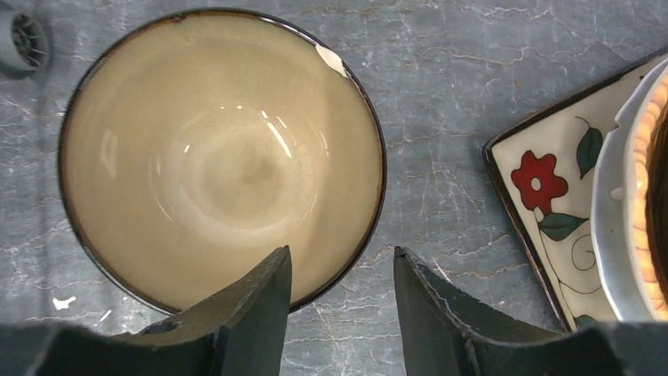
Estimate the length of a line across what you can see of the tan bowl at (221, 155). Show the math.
True size: about 12.8 cm
Opposite edges: (59, 162), (384, 157)
Size in pixels = sqrt((384 - 59)^2 + (162 - 157)^2) = 325 px
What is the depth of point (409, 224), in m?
0.236
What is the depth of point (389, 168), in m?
0.234
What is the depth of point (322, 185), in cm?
20.0
